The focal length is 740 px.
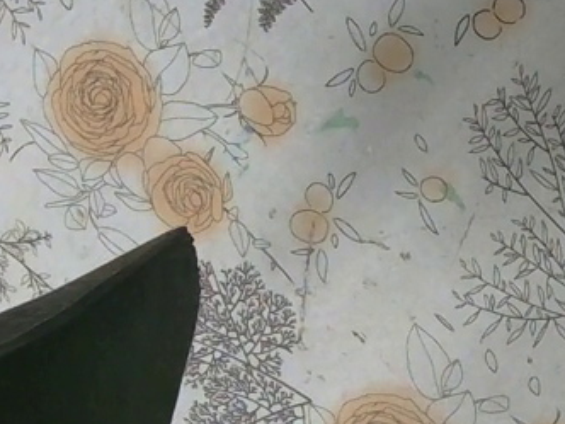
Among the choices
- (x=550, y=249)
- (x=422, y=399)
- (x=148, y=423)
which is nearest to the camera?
(x=148, y=423)

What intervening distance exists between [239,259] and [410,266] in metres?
0.057

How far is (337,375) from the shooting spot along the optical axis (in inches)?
9.67

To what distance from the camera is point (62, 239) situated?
26.9 centimetres

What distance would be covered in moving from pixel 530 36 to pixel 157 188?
5.09 inches

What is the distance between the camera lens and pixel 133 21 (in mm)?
243

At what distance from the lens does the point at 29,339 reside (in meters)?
0.097

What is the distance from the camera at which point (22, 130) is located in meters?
0.265

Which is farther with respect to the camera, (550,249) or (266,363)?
(266,363)

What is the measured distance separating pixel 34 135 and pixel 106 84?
0.107 ft

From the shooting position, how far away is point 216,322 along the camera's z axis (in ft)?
0.840

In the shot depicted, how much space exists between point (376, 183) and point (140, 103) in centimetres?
8.2

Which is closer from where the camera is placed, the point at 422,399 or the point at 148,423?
the point at 148,423

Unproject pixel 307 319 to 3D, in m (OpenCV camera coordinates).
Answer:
(0.009, 0.035, 0.245)

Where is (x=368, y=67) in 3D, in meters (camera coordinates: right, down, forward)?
(0.026, -0.044, 0.220)

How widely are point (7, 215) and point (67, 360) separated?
187mm

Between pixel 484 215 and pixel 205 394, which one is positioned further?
pixel 205 394

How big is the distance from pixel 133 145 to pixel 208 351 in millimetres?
73

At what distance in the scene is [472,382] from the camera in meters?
0.231

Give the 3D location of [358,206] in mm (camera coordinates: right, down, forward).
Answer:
(24, -2, 231)

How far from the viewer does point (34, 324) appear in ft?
0.336

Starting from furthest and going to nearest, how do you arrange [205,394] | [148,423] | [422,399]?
[205,394], [422,399], [148,423]

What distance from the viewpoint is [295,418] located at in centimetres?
25.4
